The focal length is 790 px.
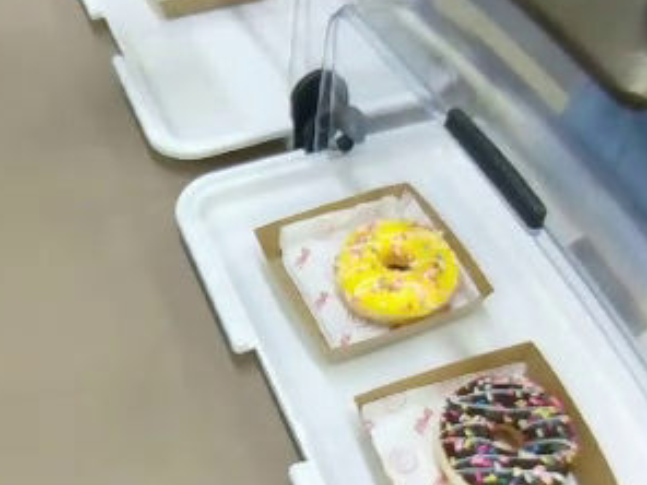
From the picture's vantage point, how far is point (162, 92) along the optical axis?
0.77 metres

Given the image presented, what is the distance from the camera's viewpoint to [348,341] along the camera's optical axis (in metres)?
0.58

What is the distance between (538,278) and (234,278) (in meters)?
0.25

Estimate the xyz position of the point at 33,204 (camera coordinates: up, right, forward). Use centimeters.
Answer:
(3.7, -25.4, 66.9)

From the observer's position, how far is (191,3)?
862 millimetres

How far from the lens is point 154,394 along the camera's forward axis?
54.8 centimetres

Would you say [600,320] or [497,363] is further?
[497,363]

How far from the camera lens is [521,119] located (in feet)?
1.58

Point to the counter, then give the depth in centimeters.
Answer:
(73, 322), 58.5 centimeters

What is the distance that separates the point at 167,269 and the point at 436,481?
0.27 meters

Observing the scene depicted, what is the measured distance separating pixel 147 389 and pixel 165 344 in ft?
0.14

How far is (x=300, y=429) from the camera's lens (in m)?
0.52

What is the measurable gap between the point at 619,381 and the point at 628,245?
0.660 ft

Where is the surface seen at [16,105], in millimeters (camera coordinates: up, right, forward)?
(145, -310, 763)

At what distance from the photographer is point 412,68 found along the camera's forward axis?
508mm

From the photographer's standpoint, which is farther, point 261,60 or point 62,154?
point 261,60

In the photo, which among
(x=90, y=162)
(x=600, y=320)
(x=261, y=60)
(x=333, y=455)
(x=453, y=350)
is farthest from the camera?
(x=261, y=60)

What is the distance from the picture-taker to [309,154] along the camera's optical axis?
27.38 inches
